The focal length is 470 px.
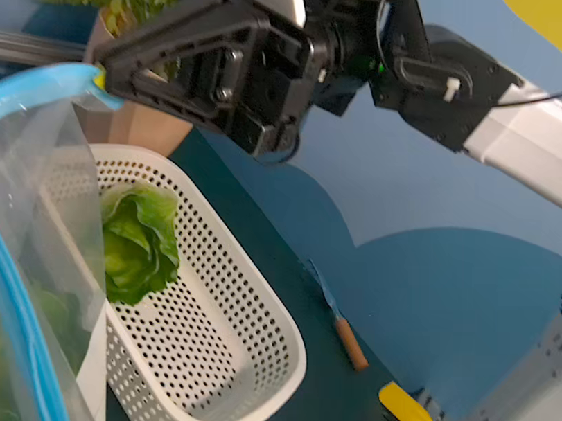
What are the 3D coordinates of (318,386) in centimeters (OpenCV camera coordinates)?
(4.7, 22.8, 67.6)

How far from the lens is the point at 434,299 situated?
82.8 cm

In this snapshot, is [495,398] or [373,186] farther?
[373,186]

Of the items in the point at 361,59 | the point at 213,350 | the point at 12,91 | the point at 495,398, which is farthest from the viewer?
the point at 213,350

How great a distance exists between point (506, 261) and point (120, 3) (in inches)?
26.31

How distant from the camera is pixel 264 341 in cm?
59.7

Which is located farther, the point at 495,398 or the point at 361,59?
the point at 495,398

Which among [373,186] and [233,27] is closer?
[233,27]

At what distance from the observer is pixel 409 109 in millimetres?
321

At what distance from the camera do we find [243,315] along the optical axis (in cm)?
60.9

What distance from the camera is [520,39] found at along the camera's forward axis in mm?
722

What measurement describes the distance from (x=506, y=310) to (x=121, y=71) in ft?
2.452

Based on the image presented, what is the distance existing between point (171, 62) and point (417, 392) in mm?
781

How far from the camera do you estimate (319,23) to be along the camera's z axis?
25.7 centimetres

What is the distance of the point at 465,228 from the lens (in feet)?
2.592

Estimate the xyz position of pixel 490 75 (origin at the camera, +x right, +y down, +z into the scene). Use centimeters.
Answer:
(12.9, -8.0, 30.8)

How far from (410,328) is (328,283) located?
15.5cm

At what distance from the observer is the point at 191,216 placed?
2.075ft

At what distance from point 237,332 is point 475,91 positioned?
410mm

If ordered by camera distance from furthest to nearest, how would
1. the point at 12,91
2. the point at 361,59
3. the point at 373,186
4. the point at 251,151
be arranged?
the point at 373,186 → the point at 361,59 → the point at 251,151 → the point at 12,91

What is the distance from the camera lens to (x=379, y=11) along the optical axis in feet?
0.949

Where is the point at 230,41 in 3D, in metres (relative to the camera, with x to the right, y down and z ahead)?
(-0.027, -0.080, 0.231)

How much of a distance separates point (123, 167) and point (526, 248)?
1.993ft
